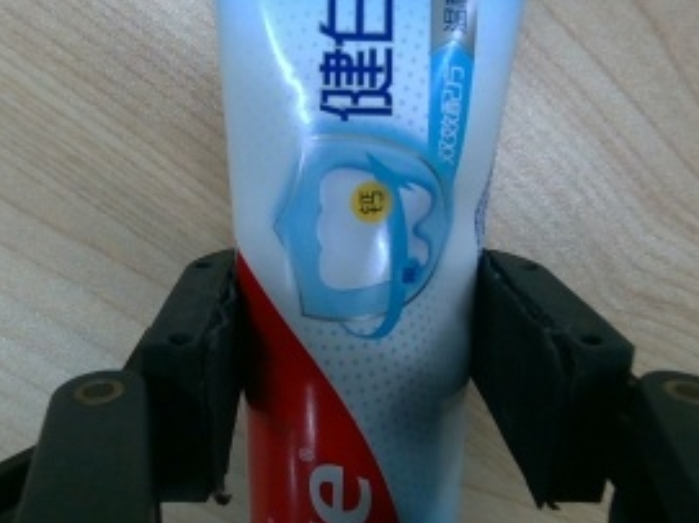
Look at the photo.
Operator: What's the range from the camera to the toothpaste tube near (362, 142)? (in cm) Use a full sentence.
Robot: Along the camera's viewing axis, the toothpaste tube near (362, 142) is 7 centimetres out.
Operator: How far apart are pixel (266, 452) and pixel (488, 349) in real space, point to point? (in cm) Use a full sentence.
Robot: The direct distance between pixel (266, 452) and pixel (488, 349) works out to 4 centimetres.
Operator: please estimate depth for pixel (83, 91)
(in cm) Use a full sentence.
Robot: Pixel (83, 91) appears at a camera distance of 10 centimetres.
